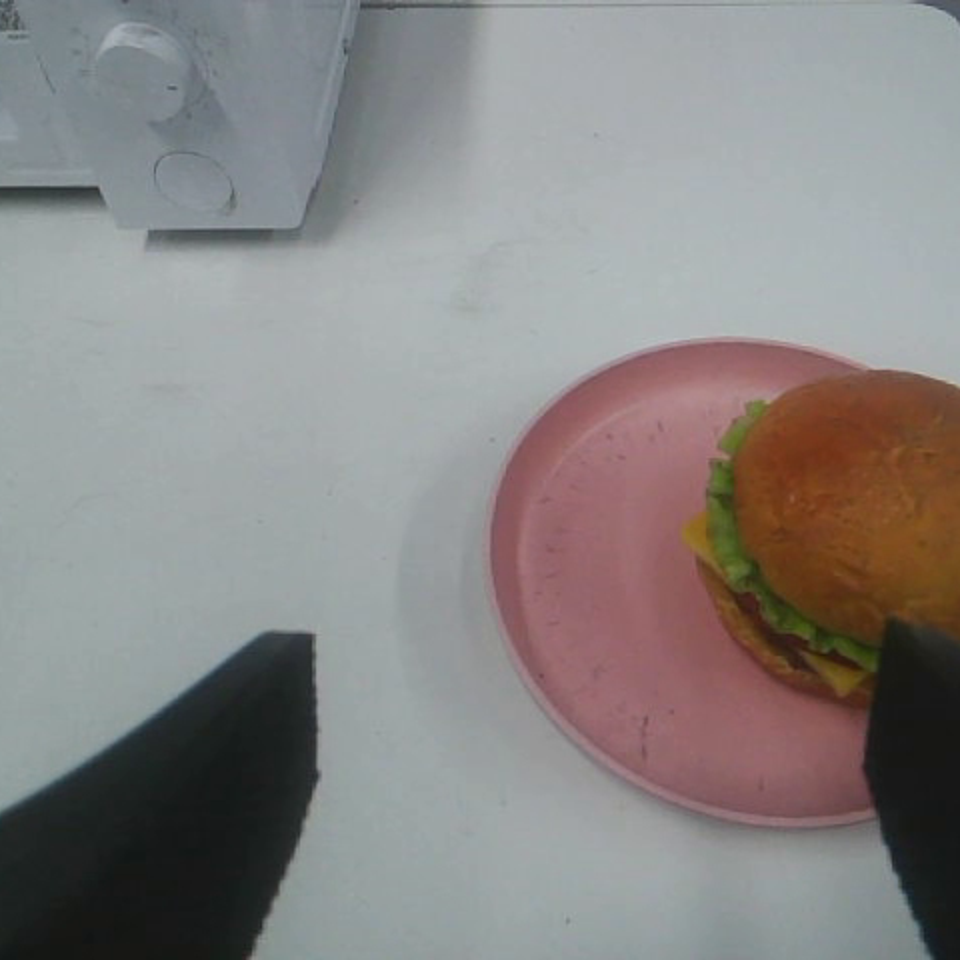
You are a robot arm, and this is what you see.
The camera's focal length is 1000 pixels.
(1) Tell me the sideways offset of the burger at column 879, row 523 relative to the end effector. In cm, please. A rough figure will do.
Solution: Estimate: 9 cm right.
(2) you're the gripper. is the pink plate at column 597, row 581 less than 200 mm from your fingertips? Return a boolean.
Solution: false
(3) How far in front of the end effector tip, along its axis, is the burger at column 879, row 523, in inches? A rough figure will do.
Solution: 7 in ahead.
